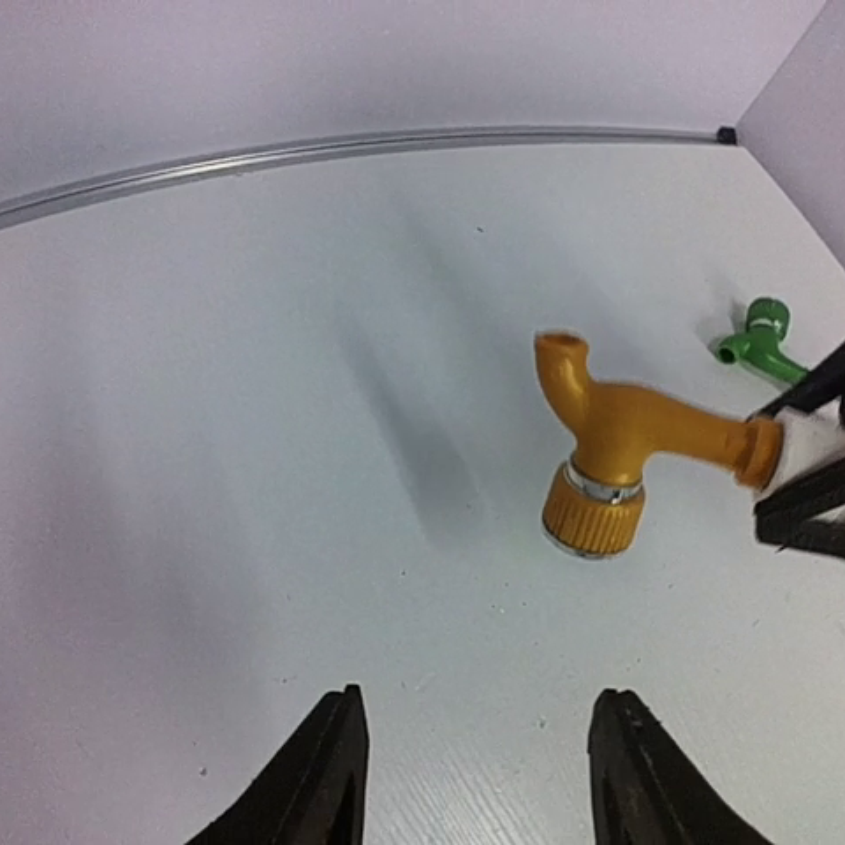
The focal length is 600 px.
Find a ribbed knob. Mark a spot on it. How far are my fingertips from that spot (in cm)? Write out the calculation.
Where the fingertips would meet: at (488, 715), depth ≈ 9.4 cm
Ribbed knob: at (590, 518), depth ≈ 22.8 cm
Forward = object depth − fingertip depth = 22.8 − 9.4 = 13.4 cm
Right of the fingertips ≈ 4.0 cm
Down from the fingertips ≈ -1.1 cm
Total distance = √(forward² + right² + down²) = √(13.4² + 4.0² + (-1.1)²) = 14.0 cm
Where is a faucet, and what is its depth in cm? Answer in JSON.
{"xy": [620, 423], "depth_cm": 21.0}
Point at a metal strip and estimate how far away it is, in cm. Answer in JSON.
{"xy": [139, 180], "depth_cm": 37.6}
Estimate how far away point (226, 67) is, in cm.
36.2
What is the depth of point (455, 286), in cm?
41.1
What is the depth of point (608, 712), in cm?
8.7
